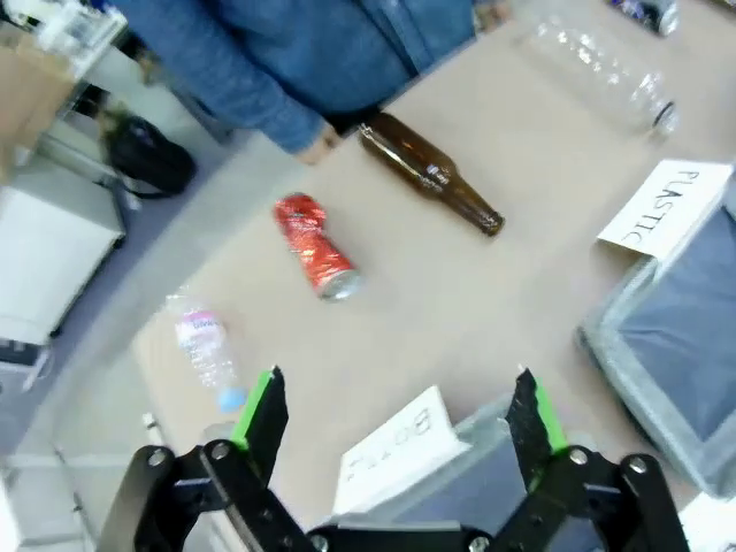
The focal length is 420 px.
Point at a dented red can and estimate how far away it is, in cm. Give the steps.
Position in the image: (313, 244)
Edge pixels: (288, 196), (344, 298)
Apparent span = √((344 - 288)² + (298 - 196)²) = 116 px
Actual span ≈ 13.7 cm
Depth = focal length · actual span / apparent span = 420 · 13.7 / 116 = 49.6 cm
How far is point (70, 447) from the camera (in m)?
1.911
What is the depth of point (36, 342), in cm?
206.3
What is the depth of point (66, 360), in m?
2.065
